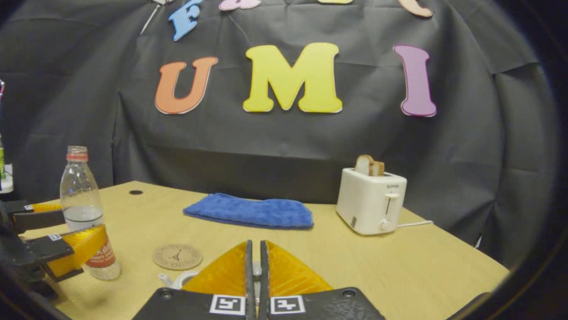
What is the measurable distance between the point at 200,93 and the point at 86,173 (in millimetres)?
741

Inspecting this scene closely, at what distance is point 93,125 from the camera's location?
2.057 ft

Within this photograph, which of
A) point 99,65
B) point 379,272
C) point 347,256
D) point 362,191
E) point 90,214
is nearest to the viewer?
point 90,214

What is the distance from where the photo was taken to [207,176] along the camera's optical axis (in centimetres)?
82.4

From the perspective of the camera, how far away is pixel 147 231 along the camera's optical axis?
1.216 feet

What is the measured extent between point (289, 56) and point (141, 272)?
0.864 m

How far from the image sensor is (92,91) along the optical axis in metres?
0.609

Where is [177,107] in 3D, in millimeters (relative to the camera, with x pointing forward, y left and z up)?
(810, 467, 274)

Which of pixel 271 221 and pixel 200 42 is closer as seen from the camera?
pixel 271 221

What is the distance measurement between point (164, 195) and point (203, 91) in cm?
51.8

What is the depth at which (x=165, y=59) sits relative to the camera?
0.800 meters

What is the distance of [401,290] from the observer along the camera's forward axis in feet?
0.742

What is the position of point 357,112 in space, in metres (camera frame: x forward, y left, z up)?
(0.672, -0.259, 0.188)

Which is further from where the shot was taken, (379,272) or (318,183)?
(318,183)

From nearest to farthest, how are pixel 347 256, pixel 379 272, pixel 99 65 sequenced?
1. pixel 379 272
2. pixel 347 256
3. pixel 99 65

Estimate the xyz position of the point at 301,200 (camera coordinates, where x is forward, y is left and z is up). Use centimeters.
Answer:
(77.0, -7.1, -17.1)

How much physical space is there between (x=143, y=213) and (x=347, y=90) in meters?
0.797

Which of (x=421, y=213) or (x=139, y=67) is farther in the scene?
(x=139, y=67)

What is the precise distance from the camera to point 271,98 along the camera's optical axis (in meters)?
0.748

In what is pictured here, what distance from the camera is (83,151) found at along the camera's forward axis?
6.27 inches

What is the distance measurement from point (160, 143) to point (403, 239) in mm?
998

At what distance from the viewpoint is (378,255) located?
1.187 feet

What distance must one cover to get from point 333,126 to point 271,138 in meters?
0.230
